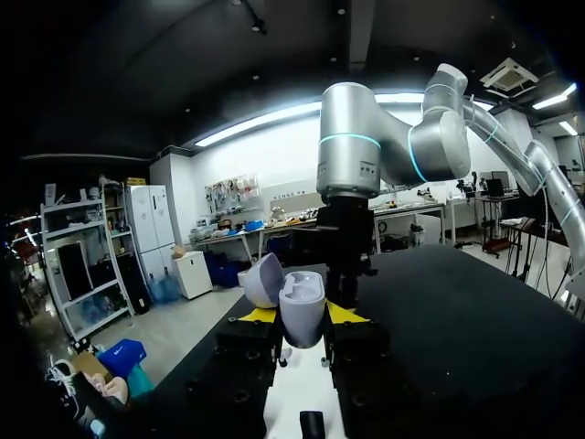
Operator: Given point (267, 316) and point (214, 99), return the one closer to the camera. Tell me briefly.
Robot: Point (267, 316).
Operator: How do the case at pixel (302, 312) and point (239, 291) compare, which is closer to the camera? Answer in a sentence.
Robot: The case at pixel (302, 312) is closest.
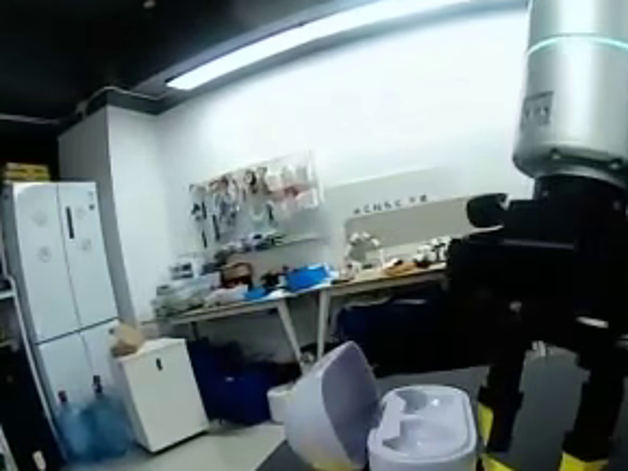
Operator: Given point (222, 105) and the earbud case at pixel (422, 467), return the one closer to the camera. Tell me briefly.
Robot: The earbud case at pixel (422, 467).
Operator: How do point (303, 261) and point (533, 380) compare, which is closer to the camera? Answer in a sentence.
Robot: Point (533, 380) is closest.
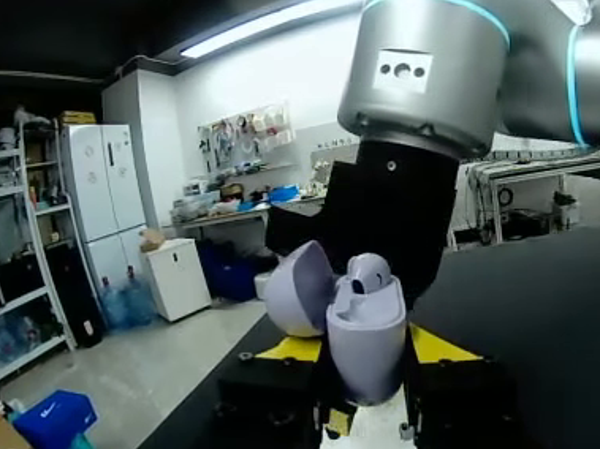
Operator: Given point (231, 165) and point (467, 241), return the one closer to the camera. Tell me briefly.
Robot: Point (467, 241).
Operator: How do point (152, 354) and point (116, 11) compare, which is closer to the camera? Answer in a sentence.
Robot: Point (152, 354) is closest.
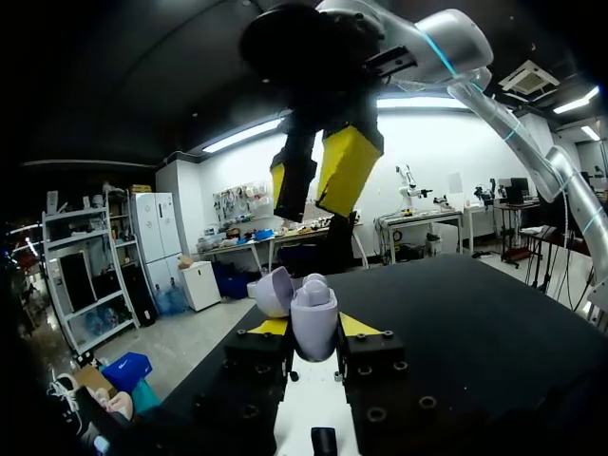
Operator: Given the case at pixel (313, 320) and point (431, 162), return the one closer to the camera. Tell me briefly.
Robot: The case at pixel (313, 320).
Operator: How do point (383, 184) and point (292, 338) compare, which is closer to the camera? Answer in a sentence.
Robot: Point (292, 338) is closest.
